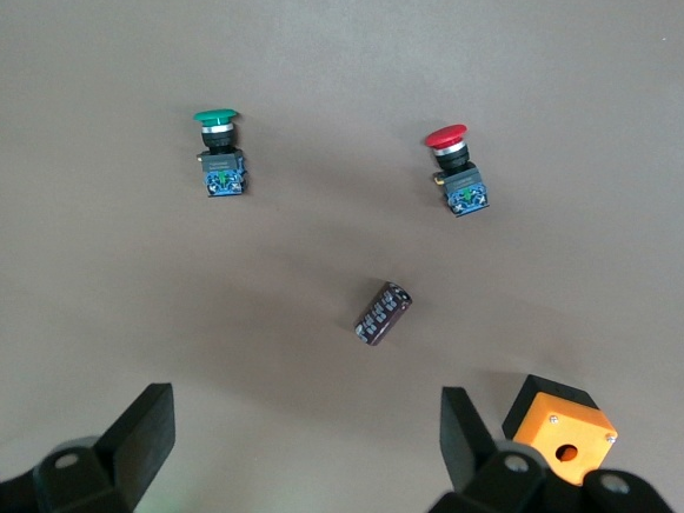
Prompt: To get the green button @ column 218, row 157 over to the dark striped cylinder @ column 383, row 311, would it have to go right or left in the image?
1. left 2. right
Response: 2. right

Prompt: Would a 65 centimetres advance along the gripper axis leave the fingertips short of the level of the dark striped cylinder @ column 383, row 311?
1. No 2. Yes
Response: 1. No

